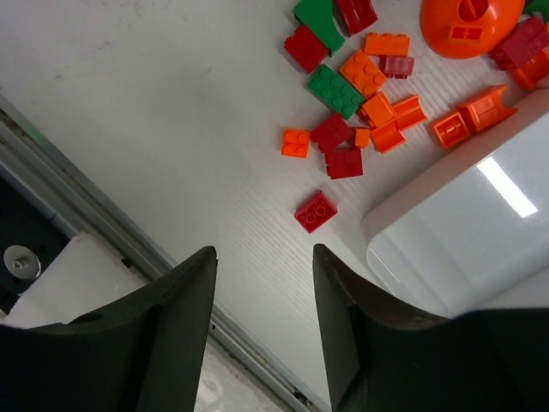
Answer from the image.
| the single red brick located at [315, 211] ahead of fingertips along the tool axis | 5.8 cm |
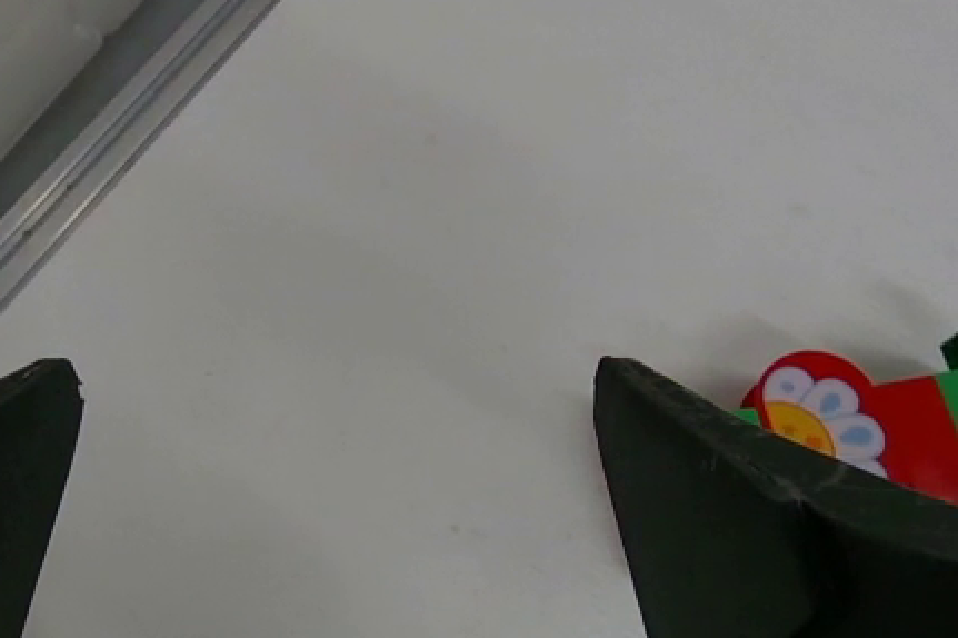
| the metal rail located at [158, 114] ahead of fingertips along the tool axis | 22.7 cm |
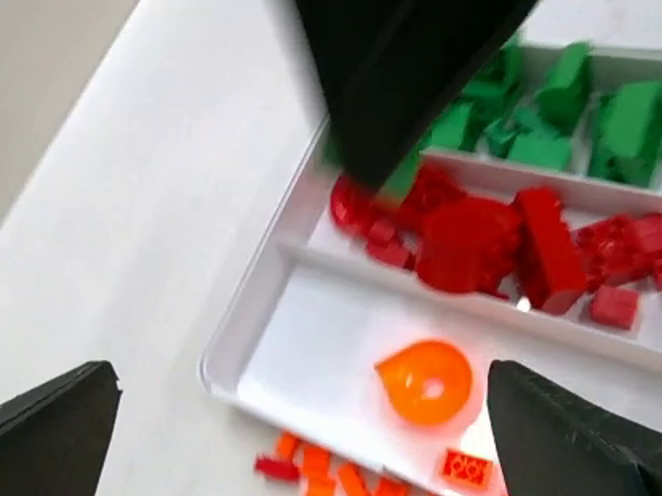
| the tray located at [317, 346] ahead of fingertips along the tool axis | 14.7 cm |
